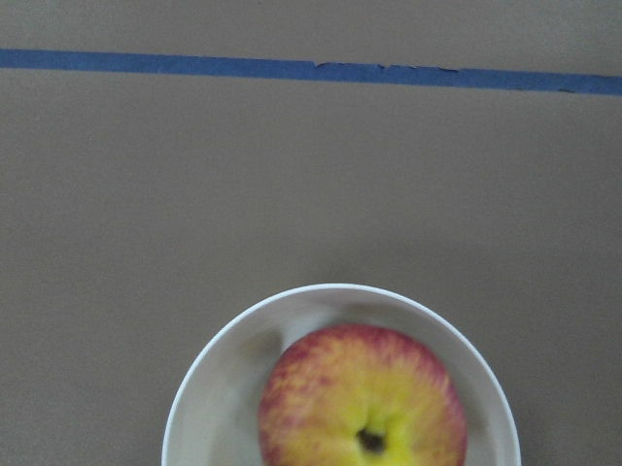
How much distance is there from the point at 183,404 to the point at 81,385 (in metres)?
0.07

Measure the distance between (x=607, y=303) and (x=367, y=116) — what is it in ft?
0.45

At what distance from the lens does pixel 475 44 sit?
0.22m

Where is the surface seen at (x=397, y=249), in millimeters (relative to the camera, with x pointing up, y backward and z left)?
(-6, -205, -39)

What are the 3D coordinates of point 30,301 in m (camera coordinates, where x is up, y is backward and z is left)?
(-0.030, -0.203, 0.127)

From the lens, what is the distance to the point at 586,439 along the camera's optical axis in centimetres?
19.4

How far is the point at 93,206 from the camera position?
8.20 inches

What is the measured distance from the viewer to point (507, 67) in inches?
8.47

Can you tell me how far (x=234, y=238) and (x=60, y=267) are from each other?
0.262 feet

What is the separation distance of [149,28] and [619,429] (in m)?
0.28

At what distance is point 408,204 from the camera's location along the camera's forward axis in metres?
0.21

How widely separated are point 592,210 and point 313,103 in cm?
13.8

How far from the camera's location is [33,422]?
19.7 cm

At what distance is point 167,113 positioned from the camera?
21.3cm

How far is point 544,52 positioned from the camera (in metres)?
0.22

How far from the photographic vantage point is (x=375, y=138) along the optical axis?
21.1cm

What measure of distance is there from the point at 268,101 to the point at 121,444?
0.548 feet

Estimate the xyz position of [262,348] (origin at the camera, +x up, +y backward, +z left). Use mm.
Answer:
(-46, -184, 20)
